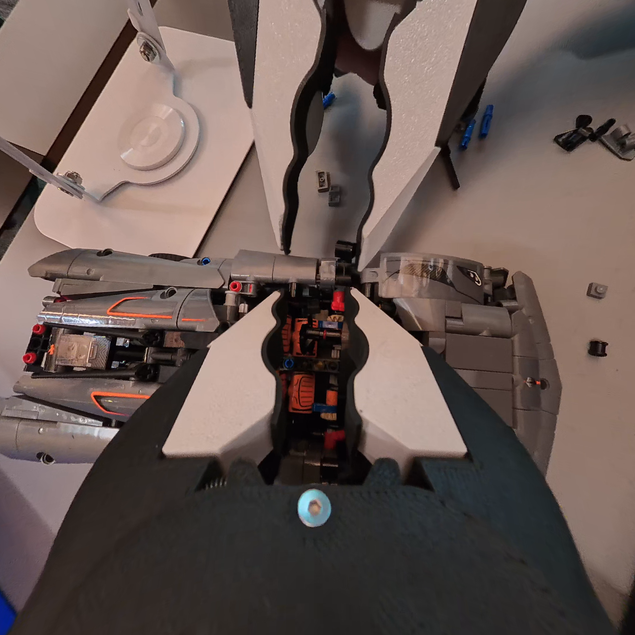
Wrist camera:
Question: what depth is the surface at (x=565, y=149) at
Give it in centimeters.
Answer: The camera is separated from the surface at (x=565, y=149) by 18.8 centimeters.

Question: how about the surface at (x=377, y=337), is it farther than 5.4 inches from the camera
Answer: Nope

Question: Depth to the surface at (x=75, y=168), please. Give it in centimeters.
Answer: The distance from the camera to the surface at (x=75, y=168) is 24.3 centimeters.

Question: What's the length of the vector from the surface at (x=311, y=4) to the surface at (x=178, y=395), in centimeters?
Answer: In the real scene, the surface at (x=311, y=4) and the surface at (x=178, y=395) are separated by 13.6 centimeters, point to point.

